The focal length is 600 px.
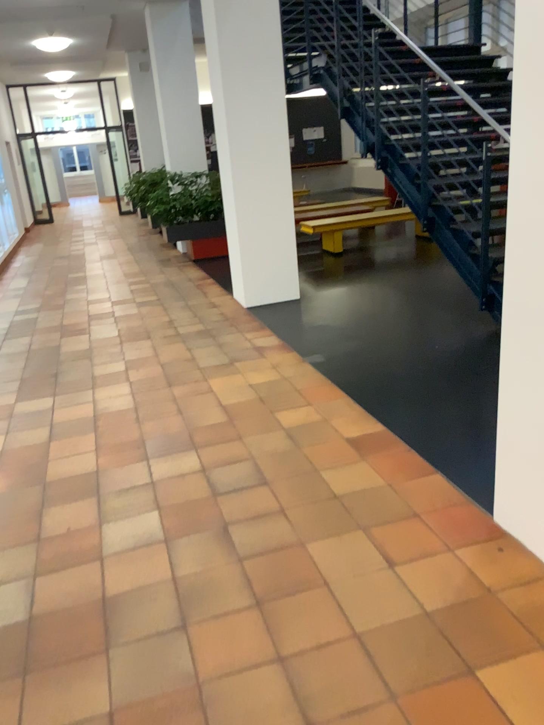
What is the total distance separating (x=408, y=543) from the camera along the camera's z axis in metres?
2.30

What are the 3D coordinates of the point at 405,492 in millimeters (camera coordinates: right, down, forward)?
(587, 604, 2617)

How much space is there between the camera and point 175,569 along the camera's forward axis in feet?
7.41

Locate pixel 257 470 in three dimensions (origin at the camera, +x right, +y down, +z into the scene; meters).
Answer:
(-0.06, 0.56, 2.90)

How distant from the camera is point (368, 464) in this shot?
9.41 ft

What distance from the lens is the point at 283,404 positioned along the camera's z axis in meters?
3.62

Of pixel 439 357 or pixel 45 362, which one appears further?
pixel 45 362

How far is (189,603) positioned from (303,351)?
266 cm

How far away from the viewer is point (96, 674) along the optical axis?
5.98 feet

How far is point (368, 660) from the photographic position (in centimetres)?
179

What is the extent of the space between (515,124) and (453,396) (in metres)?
1.93

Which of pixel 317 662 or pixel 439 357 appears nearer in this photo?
pixel 317 662

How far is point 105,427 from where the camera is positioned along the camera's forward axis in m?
3.56

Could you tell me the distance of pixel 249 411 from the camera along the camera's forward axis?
3.59 m

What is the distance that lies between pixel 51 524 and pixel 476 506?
1.83 metres

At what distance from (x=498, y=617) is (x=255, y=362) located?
2.73m

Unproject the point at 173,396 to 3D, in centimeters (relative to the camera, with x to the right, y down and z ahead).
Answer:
(-64, 27, 392)

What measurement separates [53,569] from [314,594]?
103cm

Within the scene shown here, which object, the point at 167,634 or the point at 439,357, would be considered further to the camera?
the point at 439,357

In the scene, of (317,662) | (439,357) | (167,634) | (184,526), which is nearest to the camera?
(317,662)

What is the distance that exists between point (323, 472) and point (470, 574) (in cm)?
88

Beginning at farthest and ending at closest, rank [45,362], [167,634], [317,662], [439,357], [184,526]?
[45,362] → [439,357] → [184,526] → [167,634] → [317,662]

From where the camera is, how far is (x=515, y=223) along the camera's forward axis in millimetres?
1870
